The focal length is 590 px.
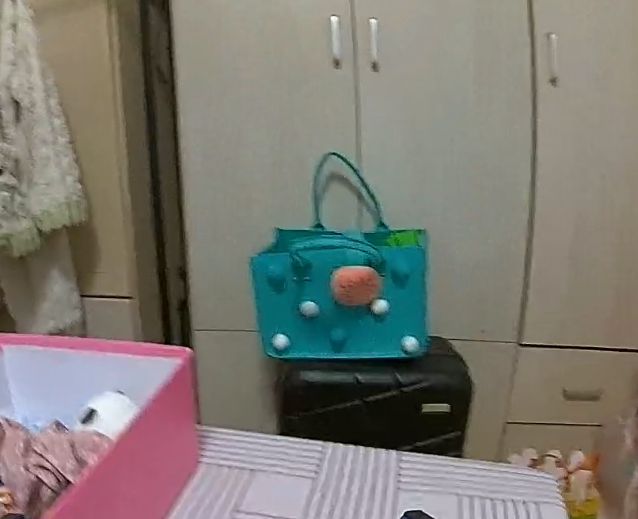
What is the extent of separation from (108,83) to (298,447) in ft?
3.229

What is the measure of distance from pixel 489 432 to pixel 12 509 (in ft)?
3.564

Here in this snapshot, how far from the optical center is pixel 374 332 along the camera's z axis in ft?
3.254

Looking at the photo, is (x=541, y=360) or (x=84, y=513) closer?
(x=84, y=513)

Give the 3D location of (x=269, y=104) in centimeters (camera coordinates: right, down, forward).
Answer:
(-8.4, -29.5, 109.6)

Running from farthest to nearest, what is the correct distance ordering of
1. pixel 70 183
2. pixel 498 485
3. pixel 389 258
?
1. pixel 70 183
2. pixel 389 258
3. pixel 498 485

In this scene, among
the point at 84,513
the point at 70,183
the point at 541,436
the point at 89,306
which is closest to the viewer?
the point at 84,513

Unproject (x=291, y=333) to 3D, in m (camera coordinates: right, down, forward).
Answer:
(-0.047, 0.127, 1.004)

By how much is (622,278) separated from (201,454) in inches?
39.16

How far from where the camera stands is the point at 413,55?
41.92 inches

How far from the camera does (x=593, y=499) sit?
1108 millimetres

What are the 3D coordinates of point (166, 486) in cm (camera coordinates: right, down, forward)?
(-11.4, 17.1, 41.2)

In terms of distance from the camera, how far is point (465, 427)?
99.2 cm

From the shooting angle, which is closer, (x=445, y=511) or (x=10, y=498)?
(x=10, y=498)

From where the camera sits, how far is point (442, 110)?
1.087m

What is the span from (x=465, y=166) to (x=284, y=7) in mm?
446

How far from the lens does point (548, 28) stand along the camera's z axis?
103.5cm

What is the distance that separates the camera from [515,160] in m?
1.097

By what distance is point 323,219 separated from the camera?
3.725 ft

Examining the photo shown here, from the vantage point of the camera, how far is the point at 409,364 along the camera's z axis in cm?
100.7

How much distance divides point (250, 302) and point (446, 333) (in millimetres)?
402

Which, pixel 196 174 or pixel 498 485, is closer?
pixel 498 485

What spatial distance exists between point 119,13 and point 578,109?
969 millimetres
